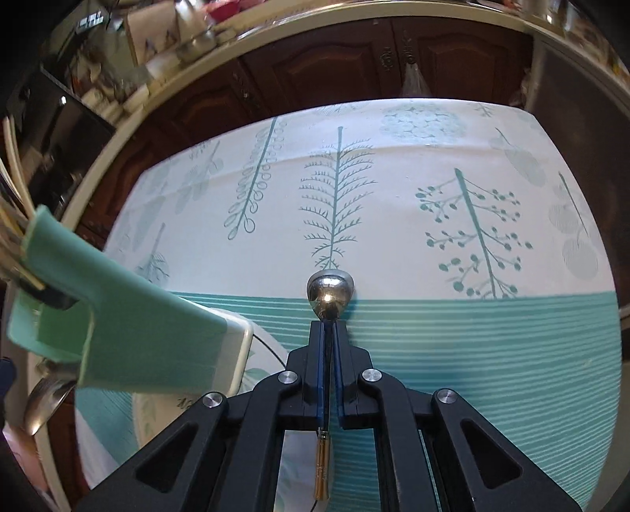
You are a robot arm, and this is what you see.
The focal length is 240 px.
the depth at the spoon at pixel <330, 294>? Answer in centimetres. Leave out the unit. 14.6
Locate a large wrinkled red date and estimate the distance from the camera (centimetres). Not found
